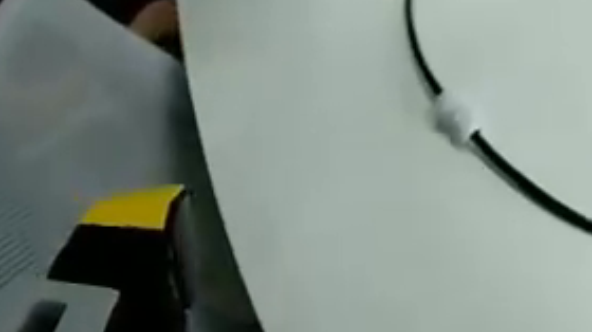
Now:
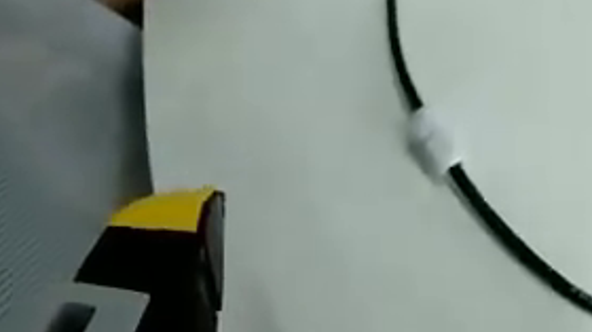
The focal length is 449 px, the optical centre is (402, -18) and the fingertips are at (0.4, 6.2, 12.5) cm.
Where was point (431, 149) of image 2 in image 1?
[457, 122]
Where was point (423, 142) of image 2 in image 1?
[450, 117]
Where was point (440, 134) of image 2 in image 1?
[463, 109]
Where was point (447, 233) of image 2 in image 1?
[473, 190]
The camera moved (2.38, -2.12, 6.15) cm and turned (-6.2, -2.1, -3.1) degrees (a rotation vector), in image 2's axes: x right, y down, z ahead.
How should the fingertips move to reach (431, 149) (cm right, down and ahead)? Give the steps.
Same point in image 1: (457, 122)
Lens distortion: small
With the camera's turn undone = (457, 122) rotated by (6.2, 2.1, 3.1) degrees = (466, 74)
Parallax in y = 74 - 149 = -75 px
Pixels from centre = 74 - (-18) = 92 px
Depth = (focal length * move down - pixels from centre * move ahead) / parallax = (449 * (-2.12) - 92 * 6.15) / (-75) = (-951.88 - 565.8) / (-75) = -1517.68 / (-75) = 20.2 cm
Right of the camera ≈ 1.4 cm
Down from the camera ≈ 8.0 cm
Offset = (right, down, depth) - fingertips = (1.4, 8.0, 20.2) - (0.4, 6.2, 12.5) = (1.0, 1.8, 7.7) cm
Between the fingers? no
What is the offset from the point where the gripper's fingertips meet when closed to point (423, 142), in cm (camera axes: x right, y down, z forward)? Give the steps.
Same point in image 1: (450, 117)
Lens distortion: small
With the camera's turn undone = (450, 117) rotated by (6.2, 2.1, 3.1) degrees = (459, 69)
Parallax in y = 69 - 142 = -73 px
Pixels from centre = 69 - (-18) = 87 px
Depth = (focal length * move down - pixels from centre * move ahead) / parallax = (449 * (-2.12) - 87 * 6.15) / (-73) = (-951.88 - 535.05) / (-73) = -1486.93 / (-73) = 20.4 cm
Right of the camera ≈ 1.0 cm
Down from the camera ≈ 7.6 cm
Offset = (right, down, depth) - fingertips = (1.0, 7.6, 20.4) - (0.4, 6.2, 12.5) = (0.6, 1.4, 7.9) cm
Between the fingers? no
